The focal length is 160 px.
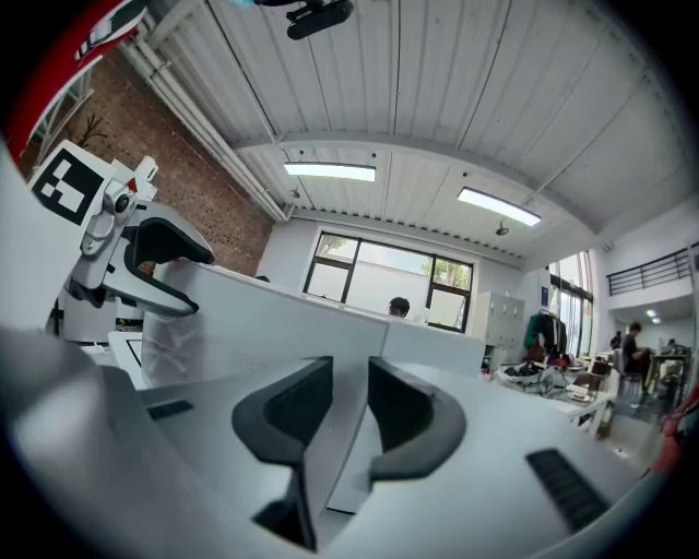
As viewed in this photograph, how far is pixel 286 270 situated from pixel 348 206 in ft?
5.970

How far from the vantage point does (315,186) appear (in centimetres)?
260.6

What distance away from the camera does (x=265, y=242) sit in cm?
350.0

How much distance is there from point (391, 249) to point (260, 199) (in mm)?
2755

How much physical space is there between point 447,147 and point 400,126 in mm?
528

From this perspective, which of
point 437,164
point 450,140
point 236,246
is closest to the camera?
point 450,140

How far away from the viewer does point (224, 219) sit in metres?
2.276

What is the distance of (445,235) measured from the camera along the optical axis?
2920 mm

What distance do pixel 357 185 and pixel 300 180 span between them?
994 mm

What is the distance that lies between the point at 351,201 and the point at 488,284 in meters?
3.120

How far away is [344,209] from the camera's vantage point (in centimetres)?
311.3

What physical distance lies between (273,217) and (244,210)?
81.5 centimetres

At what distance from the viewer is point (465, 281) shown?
302.4cm

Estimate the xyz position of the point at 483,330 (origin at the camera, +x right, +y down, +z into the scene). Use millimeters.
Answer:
(2238, 894, 2248)

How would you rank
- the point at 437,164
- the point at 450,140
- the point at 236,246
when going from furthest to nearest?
1. the point at 236,246
2. the point at 437,164
3. the point at 450,140

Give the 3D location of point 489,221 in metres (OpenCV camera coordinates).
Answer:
(2.254, -0.896, 2.107)

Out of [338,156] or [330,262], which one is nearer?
[338,156]

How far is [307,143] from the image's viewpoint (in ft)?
5.137

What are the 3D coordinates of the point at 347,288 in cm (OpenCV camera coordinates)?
(-2.9, 24.2, 332.1)

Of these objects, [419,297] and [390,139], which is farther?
[419,297]

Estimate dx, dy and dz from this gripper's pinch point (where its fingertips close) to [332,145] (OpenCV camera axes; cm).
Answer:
(-17.8, -150.4, 143.6)

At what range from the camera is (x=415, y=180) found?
193.9cm

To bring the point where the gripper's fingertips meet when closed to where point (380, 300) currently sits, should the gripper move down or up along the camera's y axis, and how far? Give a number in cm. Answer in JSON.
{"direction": "down", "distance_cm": 41.9}

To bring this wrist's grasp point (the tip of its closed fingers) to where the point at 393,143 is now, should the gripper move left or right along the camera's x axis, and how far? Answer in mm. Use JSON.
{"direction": "right", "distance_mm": 454}

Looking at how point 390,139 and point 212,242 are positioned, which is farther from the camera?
point 212,242

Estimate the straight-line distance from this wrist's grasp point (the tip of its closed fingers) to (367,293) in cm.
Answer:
318.4

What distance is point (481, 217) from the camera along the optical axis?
2.121 m
